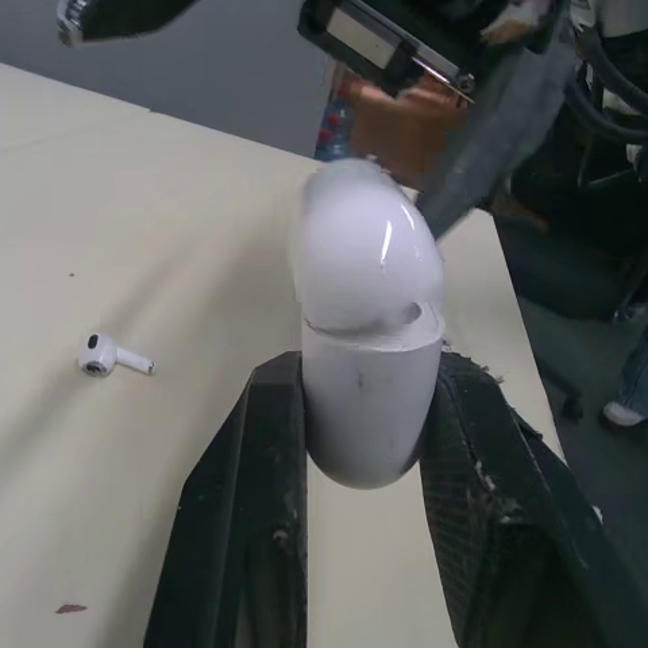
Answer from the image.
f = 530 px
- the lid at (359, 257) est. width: 1.9 cm
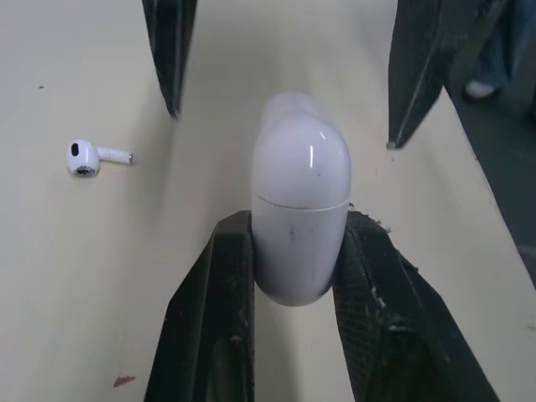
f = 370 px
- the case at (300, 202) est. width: 1.9 cm
